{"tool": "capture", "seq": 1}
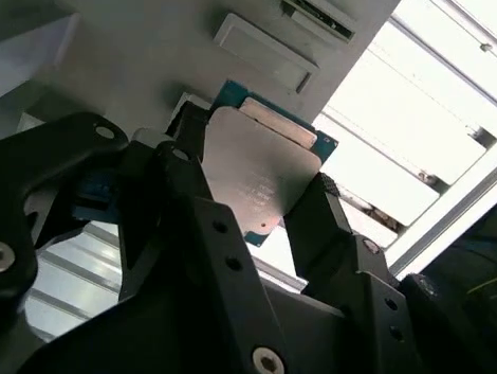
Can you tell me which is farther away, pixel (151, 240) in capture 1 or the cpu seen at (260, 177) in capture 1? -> The cpu seen at (260, 177) in capture 1 sits farther back.
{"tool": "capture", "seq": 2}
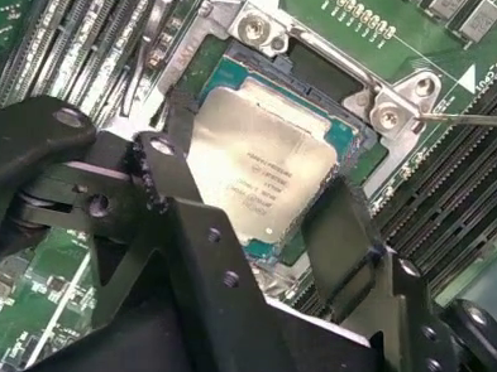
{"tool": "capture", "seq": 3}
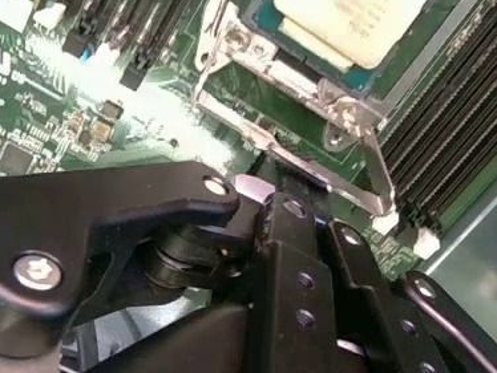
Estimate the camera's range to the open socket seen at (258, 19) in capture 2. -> About 136 millimetres from the camera.
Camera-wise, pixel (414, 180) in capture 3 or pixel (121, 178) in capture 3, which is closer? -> Pixel (121, 178) in capture 3 is closer.
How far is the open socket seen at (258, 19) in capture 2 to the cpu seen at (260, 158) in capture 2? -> approx 39 millimetres
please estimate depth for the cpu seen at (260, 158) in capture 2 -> I'd estimate 148 millimetres.
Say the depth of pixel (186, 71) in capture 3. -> Estimated at 192 millimetres.
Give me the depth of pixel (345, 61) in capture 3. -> Maybe 183 millimetres.
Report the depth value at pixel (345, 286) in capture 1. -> Pixel (345, 286) in capture 1 sits about 109 millimetres away.
